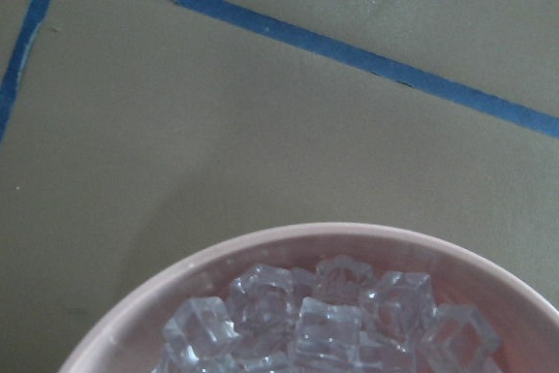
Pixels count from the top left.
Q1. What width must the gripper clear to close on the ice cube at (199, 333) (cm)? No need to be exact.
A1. 3 centimeters

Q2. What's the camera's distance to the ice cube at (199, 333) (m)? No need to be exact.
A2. 0.18 meters

